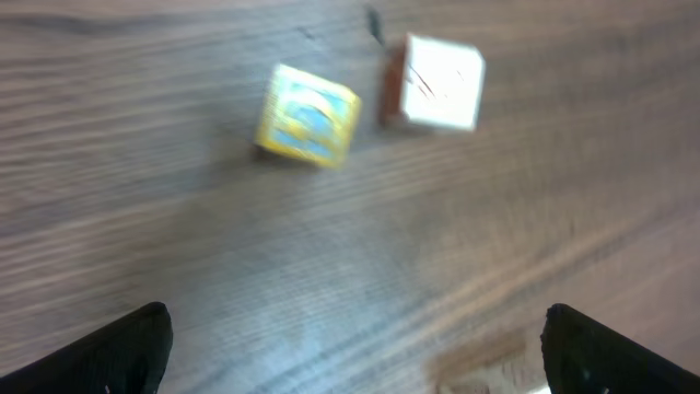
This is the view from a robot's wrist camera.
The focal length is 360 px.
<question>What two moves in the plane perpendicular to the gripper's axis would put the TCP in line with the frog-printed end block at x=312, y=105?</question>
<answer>13 mm to the left, 46 mm up.</answer>
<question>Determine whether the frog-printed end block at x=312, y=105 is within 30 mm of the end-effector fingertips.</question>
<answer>No.</answer>
